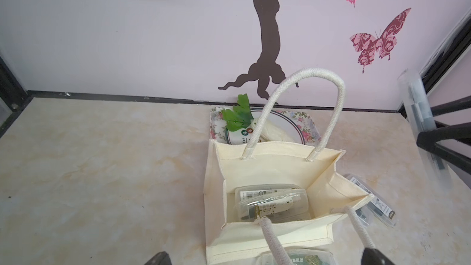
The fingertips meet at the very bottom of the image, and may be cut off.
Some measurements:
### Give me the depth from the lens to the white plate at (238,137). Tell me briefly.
Somewhere near 49.3 cm.

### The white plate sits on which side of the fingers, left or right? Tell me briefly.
Left!

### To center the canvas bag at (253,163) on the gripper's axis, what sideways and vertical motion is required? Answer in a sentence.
Aligning the claw with the canvas bag at (253,163) in gripper coordinates takes 1.9 cm left and 8.5 cm down.

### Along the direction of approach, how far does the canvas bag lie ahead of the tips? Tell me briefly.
About 23.6 cm, forward only.

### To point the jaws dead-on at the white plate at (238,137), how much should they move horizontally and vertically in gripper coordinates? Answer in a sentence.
Move the gripper 6.1 cm left and 10.7 cm down.

